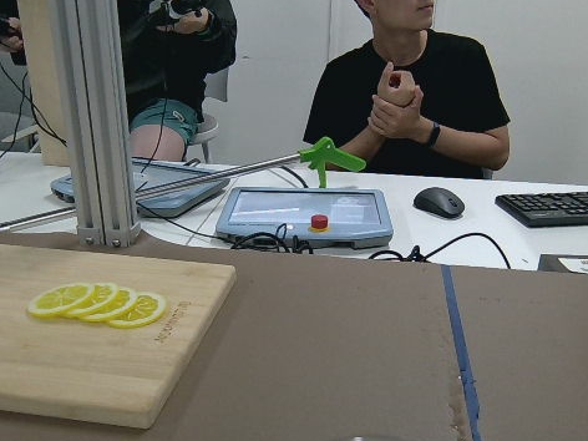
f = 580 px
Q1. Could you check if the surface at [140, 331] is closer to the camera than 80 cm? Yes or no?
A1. yes

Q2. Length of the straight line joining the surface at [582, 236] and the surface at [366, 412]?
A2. That's roughly 762 mm.

